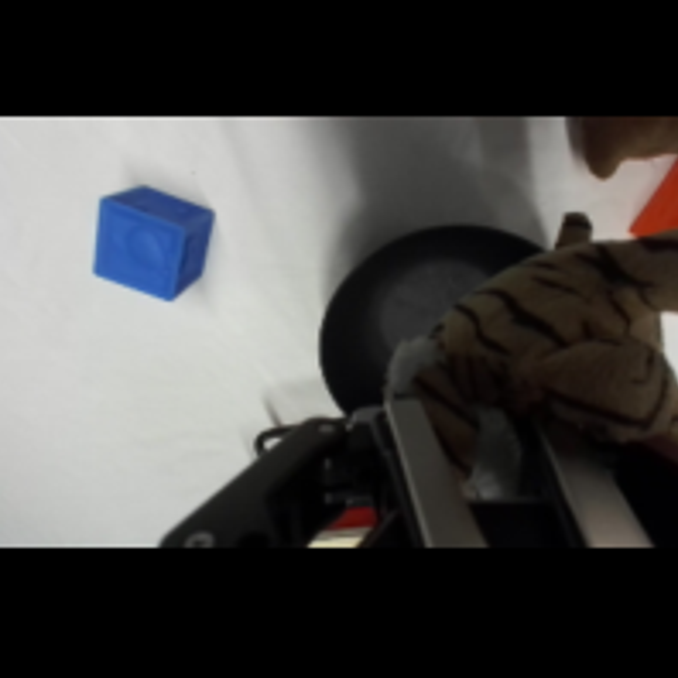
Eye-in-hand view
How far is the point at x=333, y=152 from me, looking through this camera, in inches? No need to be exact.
Depth: 11 inches.
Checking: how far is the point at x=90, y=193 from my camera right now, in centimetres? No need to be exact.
It's about 32 centimetres away.
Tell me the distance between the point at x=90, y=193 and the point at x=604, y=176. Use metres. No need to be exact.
Around 0.35 metres, point to point.
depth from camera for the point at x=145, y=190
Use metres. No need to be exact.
0.30 metres from the camera.
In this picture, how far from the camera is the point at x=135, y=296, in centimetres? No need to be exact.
Roughly 35 centimetres from the viewpoint.
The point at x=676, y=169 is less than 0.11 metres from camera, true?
No.
